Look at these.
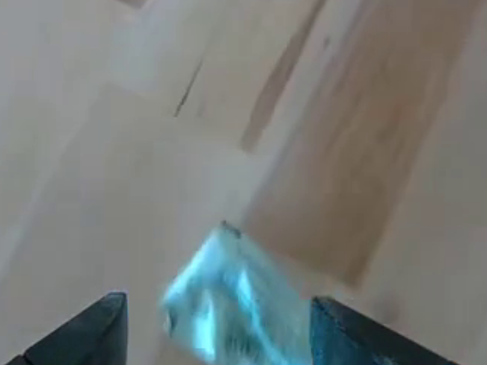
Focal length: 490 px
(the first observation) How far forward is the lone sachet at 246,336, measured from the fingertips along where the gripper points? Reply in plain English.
Moving straight along its axis, the tool tip reaches the level of the lone sachet at 246,336 after 1.9 cm.
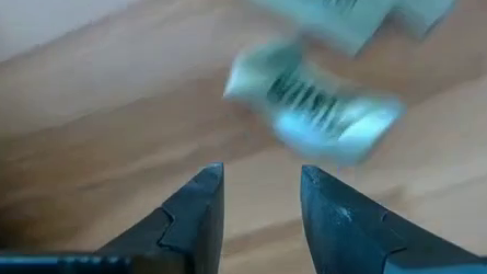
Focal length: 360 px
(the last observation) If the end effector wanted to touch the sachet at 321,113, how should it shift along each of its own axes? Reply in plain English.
Reaching the sachet at 321,113 means the fingers travel 2.2 cm to the right, 1.3 cm up and 2.8 cm forward.
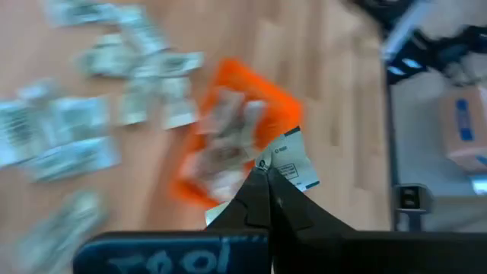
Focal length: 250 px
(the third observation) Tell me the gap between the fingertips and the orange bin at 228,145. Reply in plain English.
The orange bin at 228,145 lies roughly 17.5 cm from the fingertips.
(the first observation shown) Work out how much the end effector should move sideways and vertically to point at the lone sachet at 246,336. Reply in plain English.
Lining up the fingers on the lone sachet at 246,336 means moving them 0.7 cm to the right and 1.6 cm down.
